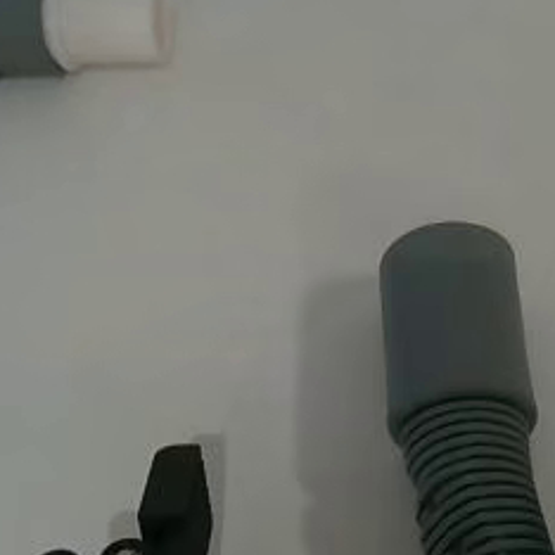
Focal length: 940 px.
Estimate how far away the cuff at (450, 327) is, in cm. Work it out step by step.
Real span ≈ 2.5 cm
Edges: (382, 332), (521, 323)
Span in the image = sqrt((521 - 382)^2 + (332 - 323)^2) = 139 px
Distance = focal length * real span / span in the image = 940 * 2.5 / 139 = 16.9 cm
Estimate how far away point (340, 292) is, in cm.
20.0
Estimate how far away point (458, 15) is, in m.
0.233
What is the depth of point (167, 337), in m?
0.198
